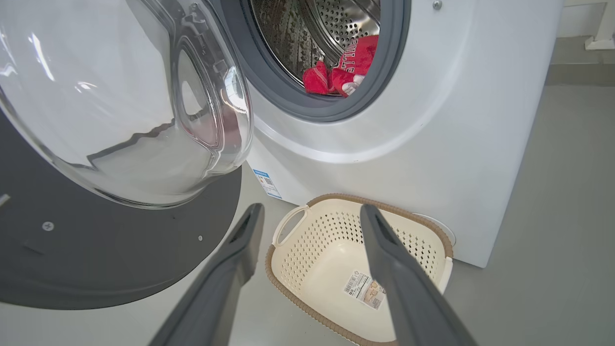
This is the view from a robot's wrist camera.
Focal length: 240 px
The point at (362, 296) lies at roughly 48.3 cm from the camera.
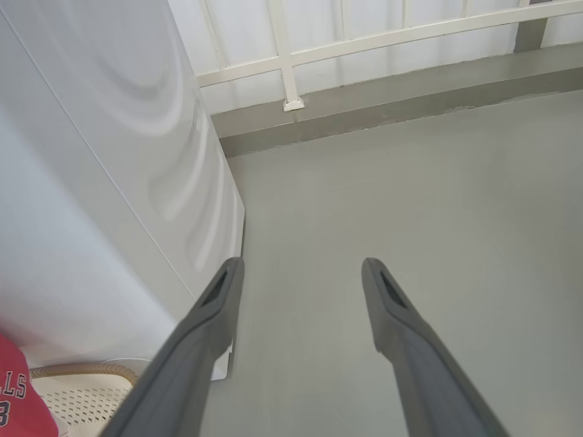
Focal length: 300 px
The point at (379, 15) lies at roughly 103.8 cm from the camera.
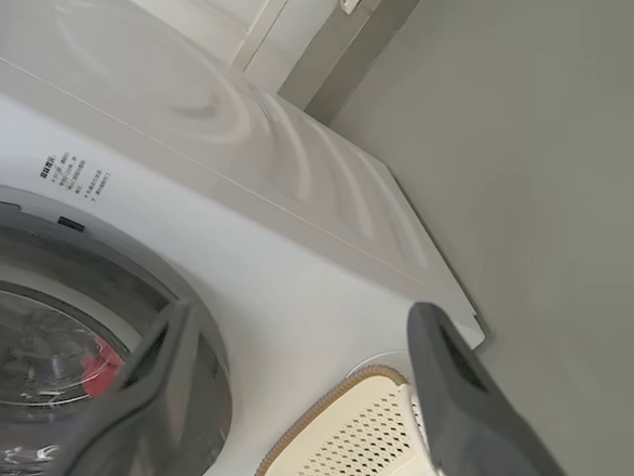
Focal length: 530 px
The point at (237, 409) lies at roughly 60.1 cm from the camera.
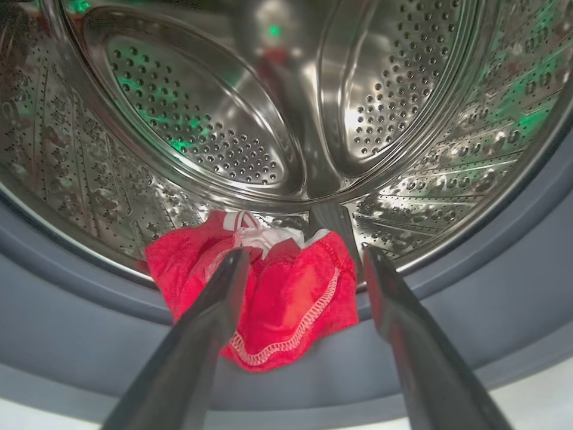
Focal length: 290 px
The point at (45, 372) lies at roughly 13.6 cm from the camera.
